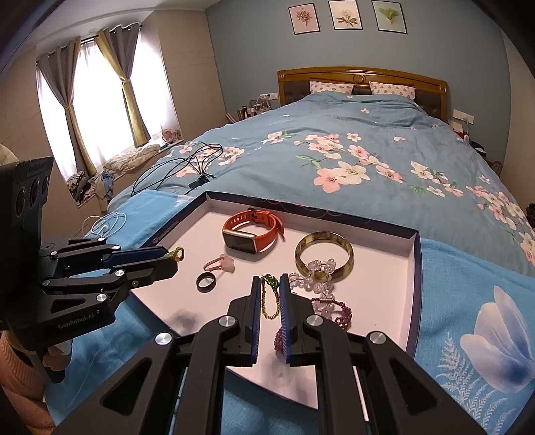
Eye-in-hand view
(1) After a horizontal flip of the picture, which one should I tell a viewer is the rightmost, the pink flower at column 331, row 181 or the orange watch at column 240, row 240?
Solution: The orange watch
(2) Suppose wrapping paper unrolled sideways across the frame reached the orange watch at column 240, row 240 first and the pink flower at column 331, row 181 second. Which edge, left or right, did it start at?
Solution: Left
(3) Which of the pink flower at column 331, row 181 or the orange watch at column 240, row 240 would a ball rolled straight from the camera at constant speed hit first, if aimed at each in turn?
Solution: The orange watch
(4) A laser rangefinder at the camera fires one pulse that strikes both the orange watch at column 240, row 240 and the pink flower at column 331, row 181. Does the reflection off the orange watch at column 240, row 240 come back later?
Solution: No
(5) If the two vertical halves of the frame changed places, would the part of the tray at column 381, row 290 be found to the left of the centre line?
Solution: Yes
